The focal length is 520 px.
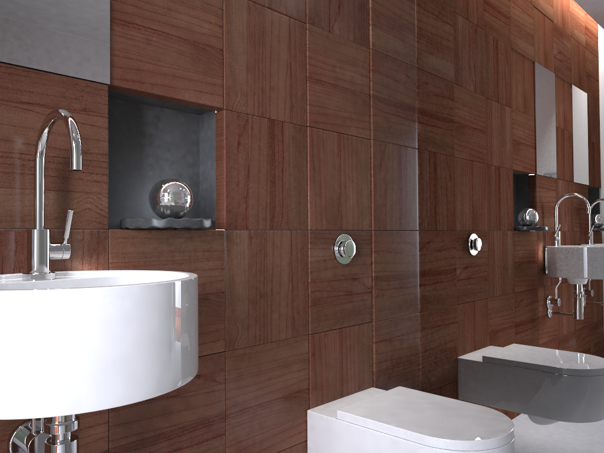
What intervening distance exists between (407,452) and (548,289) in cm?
74

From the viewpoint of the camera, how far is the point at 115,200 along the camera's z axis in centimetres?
128

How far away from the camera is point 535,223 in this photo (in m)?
1.72

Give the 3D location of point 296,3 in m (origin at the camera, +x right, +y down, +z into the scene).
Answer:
(-0.02, -0.67, 1.58)

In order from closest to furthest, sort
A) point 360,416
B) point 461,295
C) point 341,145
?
1. point 360,416
2. point 341,145
3. point 461,295

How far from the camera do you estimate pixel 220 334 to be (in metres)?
1.36

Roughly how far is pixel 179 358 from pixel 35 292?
0.24 meters

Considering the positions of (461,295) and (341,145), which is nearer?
(341,145)

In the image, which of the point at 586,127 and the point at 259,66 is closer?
the point at 259,66

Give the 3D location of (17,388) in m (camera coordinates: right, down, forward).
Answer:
(-0.37, 0.21, 0.68)

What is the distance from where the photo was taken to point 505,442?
1299 millimetres

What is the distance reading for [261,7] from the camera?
1477mm

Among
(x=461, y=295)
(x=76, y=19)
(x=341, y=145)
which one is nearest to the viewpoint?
(x=76, y=19)

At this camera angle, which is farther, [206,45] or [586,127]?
[586,127]

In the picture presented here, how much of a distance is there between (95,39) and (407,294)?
1354mm

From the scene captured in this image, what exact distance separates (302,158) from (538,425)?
3.80ft

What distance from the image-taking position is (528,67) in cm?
174

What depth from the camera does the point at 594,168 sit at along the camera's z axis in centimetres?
160

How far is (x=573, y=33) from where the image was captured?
5.40 ft

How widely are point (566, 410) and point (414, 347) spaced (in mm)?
543

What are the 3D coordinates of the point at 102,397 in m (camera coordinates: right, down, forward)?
(-0.27, 0.23, 0.71)

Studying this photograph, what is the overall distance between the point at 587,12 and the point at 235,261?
1.32 meters

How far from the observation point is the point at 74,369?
693 millimetres
